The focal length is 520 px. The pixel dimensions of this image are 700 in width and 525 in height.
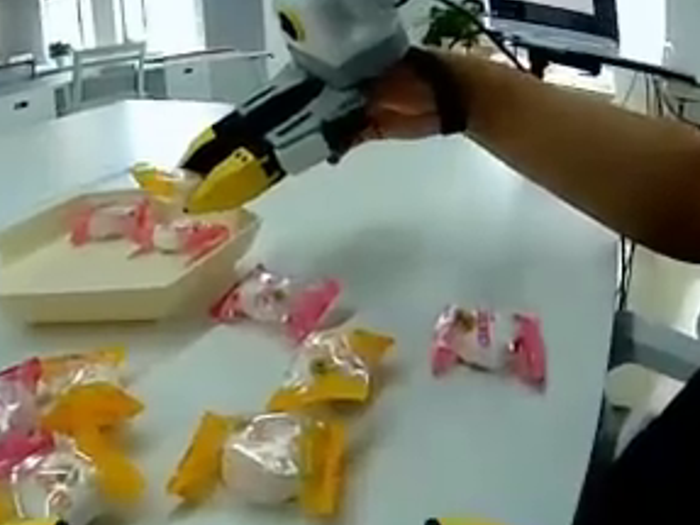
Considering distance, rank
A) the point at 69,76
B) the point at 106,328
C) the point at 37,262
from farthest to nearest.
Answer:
the point at 69,76 → the point at 37,262 → the point at 106,328

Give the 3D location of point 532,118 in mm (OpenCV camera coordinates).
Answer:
(139, -105, 357)

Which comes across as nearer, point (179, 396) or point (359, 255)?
point (179, 396)

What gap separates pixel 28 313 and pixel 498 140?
350 mm

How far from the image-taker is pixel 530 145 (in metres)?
0.364

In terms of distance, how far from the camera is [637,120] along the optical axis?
1.116ft

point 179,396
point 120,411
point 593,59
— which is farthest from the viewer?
point 593,59

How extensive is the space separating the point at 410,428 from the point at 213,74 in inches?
132.70

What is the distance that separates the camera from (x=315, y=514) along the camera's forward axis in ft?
0.551

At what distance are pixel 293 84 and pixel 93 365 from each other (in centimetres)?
23.6

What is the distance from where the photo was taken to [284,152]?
315 millimetres

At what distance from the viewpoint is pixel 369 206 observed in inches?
19.65

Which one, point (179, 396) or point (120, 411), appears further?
point (179, 396)

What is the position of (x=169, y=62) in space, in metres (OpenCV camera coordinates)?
(-1.033, -1.209, 2.777)

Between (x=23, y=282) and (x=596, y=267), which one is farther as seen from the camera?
(x=596, y=267)

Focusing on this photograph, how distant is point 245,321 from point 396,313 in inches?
3.70

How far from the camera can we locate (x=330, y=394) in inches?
8.67

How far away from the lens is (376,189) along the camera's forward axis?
0.547 meters

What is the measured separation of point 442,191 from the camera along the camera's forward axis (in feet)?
1.788

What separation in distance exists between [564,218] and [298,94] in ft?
0.959

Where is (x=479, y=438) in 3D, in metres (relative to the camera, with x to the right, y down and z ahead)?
(0.062, 0.080, 0.225)

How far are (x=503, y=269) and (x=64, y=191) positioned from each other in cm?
49.0

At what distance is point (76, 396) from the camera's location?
19.9 cm
